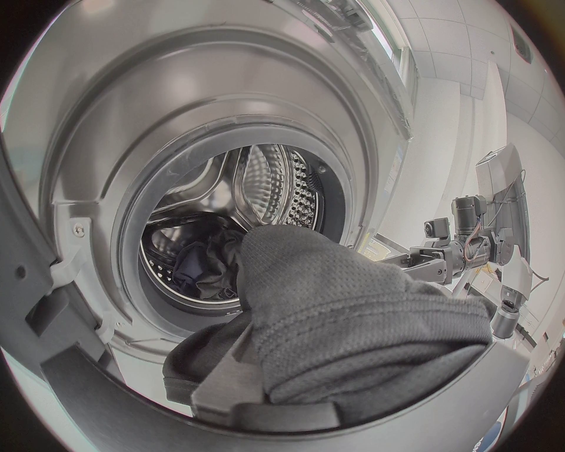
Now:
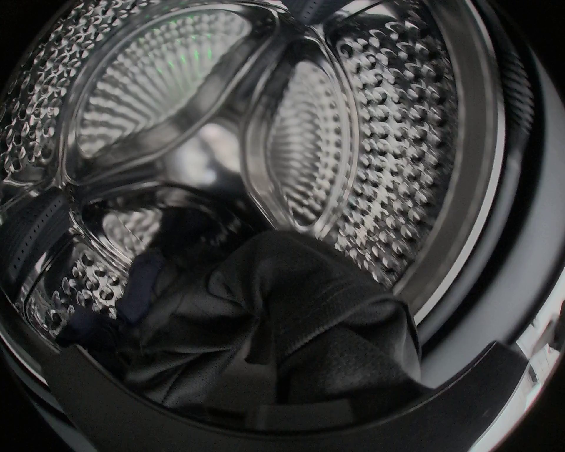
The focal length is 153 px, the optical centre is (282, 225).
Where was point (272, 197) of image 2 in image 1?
[246, 210]
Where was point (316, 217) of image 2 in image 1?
[272, 216]
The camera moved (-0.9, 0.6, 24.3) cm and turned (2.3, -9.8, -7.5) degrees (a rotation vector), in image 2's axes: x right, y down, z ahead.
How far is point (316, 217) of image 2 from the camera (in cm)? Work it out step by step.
Match in image 1: (272, 216)
Lens distortion: small
With the camera's turn undone = (272, 216) rotated by (-2.3, 9.8, 7.5) degrees = (299, 223)
Parallax in x = 299 - 316 = -17 px
Pixels from centre = 299 - 282 = 17 px
Depth = (focal length × move right - pixels from centre × move ahead) / parallax = (153 × (-0.9) - 17 × 24.3) / (-17) = (-137.7 - 413.1) / (-17) = -550.8 / (-17) = 32.4 cm
